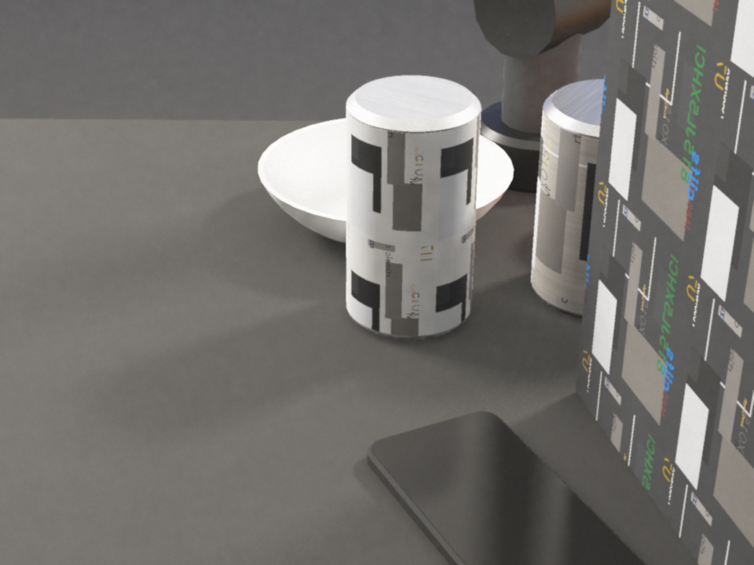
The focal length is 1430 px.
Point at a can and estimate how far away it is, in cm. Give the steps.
Location: (411, 205)
Endpoints: (413, 75), (413, 339)
Size in pixels = 339 - 75 = 264 px
Actual size ~ 13.3 cm
Depth = focal length * actual size / size in pixels = 1430 * 13.3 / 264 = 72.0 cm
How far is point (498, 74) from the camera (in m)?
2.944
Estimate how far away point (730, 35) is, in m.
0.505
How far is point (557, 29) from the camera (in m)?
0.829
